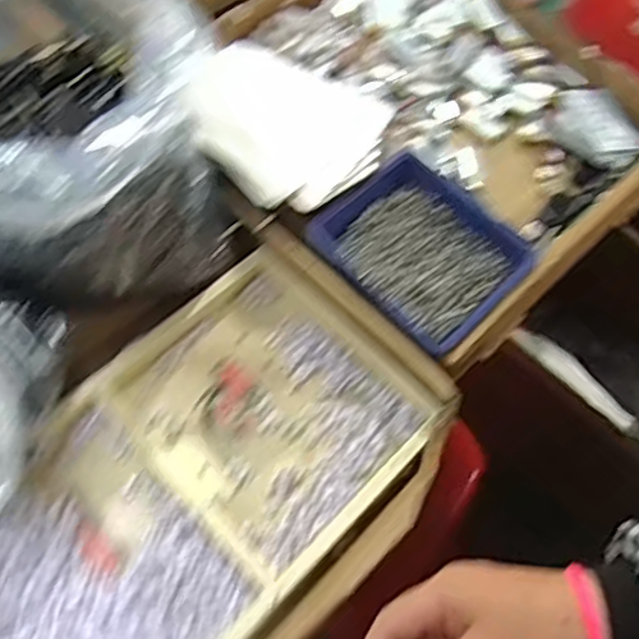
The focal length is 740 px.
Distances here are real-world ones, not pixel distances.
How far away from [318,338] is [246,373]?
6.1cm

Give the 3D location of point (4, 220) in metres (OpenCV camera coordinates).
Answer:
(-0.180, -0.057, 0.425)

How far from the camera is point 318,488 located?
0.523 m

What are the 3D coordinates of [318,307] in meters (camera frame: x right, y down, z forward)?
(0.000, -0.010, 0.565)

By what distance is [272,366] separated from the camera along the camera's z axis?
0.562 meters

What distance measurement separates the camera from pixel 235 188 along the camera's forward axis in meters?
0.561

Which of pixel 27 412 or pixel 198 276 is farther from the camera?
pixel 198 276

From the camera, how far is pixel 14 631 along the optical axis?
1.516 feet

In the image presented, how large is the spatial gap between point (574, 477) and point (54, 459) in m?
0.727

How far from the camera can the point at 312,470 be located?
529 millimetres

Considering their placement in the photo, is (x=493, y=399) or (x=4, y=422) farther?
(x=493, y=399)

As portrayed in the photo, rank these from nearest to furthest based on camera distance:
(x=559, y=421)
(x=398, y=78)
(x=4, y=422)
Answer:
(x=4, y=422), (x=398, y=78), (x=559, y=421)

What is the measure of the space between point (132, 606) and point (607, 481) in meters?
0.713

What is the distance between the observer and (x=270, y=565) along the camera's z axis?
0.495 metres

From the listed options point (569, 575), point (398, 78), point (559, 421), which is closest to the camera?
point (569, 575)

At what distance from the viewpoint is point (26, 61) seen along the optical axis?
0.556 meters

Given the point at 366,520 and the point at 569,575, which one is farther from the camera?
the point at 366,520

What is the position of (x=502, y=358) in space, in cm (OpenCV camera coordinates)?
(25.0, 5.1, 101.7)

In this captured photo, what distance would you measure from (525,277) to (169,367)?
282mm

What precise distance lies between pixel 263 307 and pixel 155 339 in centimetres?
8.6

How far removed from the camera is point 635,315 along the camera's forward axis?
1246 millimetres

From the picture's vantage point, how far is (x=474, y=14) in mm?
698

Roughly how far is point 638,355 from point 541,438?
351 mm
